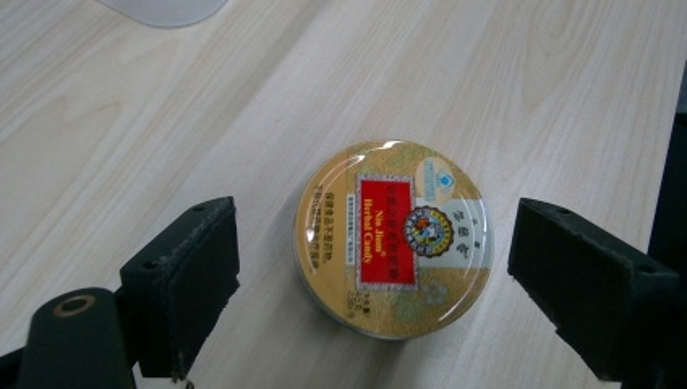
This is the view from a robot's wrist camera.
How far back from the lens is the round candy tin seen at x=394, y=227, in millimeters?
The camera is 123 millimeters from the round candy tin seen at x=394, y=227.
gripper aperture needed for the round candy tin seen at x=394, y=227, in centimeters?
Around 6.9 centimeters across.
